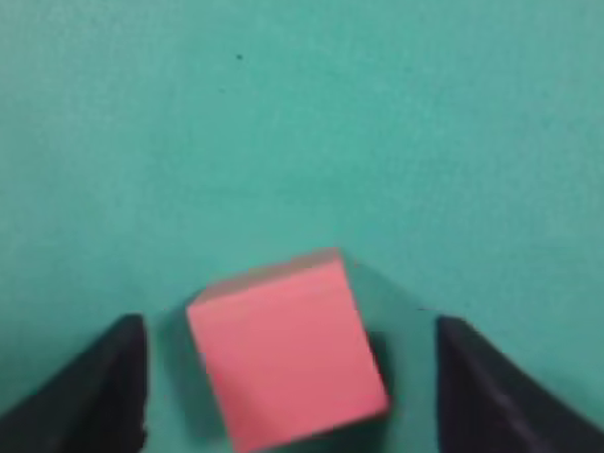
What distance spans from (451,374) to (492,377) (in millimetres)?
12

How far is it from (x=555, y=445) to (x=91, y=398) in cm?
5.8

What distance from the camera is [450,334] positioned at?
0.11 m

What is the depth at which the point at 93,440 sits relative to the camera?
3.46 inches

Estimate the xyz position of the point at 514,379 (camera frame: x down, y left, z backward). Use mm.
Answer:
(22, -30, -95)

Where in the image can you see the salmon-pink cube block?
[287,350]

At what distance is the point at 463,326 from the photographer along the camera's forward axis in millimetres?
113

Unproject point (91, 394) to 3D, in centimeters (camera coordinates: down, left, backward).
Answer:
(2.2, 2.8, -8.8)

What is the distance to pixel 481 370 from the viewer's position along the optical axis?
96mm

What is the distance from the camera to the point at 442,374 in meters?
0.11

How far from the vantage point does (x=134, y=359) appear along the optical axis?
0.10m

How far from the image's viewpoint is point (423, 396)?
0.475ft

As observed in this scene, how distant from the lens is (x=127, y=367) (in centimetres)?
10.2
